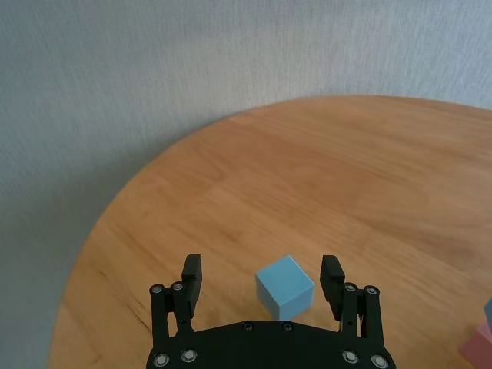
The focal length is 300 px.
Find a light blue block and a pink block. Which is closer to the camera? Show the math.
Light blue block: at (284, 287), depth ≈ 20.5 cm
Pink block: at (477, 349), depth ≈ 18.2 cm
Comparison: 18.2 < 20.5
Closer to the camera: pink block
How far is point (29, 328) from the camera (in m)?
0.614
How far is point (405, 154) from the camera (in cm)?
36.1
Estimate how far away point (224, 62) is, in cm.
43.1
